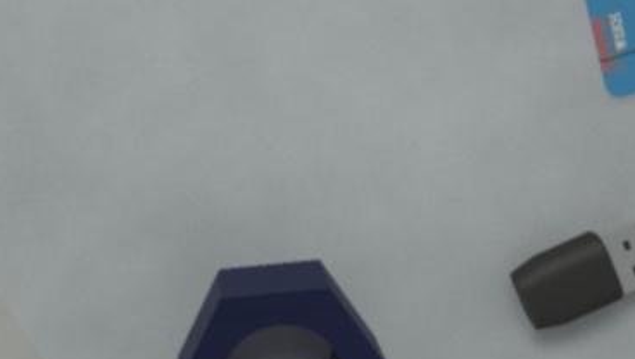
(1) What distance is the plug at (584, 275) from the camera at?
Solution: Approx. 21.8cm
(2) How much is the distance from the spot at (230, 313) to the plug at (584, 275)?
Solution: Approx. 7.6cm
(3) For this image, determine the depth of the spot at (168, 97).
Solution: Approx. 21.0cm
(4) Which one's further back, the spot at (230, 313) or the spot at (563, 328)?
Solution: The spot at (563, 328)
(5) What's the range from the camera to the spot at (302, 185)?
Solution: Approx. 21.7cm
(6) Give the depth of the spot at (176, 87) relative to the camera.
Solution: Approx. 21.0cm
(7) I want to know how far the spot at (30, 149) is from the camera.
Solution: Approx. 20.9cm
